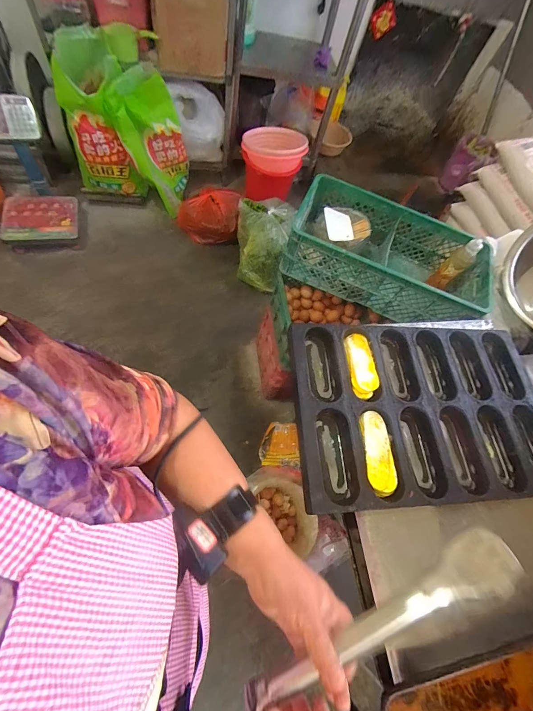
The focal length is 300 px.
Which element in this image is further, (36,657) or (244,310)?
(244,310)

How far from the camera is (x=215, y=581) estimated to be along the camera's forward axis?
1140 millimetres

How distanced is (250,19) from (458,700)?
2719 mm

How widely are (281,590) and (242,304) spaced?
151.0 centimetres

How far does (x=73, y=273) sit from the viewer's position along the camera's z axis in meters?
1.611

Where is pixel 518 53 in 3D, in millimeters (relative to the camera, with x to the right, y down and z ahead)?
(1516, -1812, 1839)

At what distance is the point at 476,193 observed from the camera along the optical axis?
5.685ft

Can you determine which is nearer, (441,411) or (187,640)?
(187,640)

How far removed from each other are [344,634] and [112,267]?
5.799 ft

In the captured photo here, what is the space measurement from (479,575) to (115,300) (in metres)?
1.751

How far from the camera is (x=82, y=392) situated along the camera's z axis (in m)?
0.224

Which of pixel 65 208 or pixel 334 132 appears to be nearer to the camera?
pixel 65 208

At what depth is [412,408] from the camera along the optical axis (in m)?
0.686

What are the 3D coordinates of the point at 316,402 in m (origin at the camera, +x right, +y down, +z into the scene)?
(0.104, 0.099, 0.627)

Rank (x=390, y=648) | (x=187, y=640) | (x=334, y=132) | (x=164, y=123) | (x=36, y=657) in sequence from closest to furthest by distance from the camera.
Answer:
(x=36, y=657) < (x=187, y=640) < (x=390, y=648) < (x=164, y=123) < (x=334, y=132)

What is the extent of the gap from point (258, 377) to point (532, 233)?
44.89 inches

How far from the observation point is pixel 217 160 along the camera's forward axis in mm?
1857

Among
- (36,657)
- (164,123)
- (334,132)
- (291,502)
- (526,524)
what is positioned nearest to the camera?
(36,657)

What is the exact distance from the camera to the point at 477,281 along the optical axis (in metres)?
1.039

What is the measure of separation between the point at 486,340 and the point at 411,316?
0.247m

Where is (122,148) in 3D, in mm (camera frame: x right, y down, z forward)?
(-676, -969, 1432)

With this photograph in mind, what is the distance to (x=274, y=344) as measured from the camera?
1.231 metres

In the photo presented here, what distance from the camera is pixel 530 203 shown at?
145.7 cm
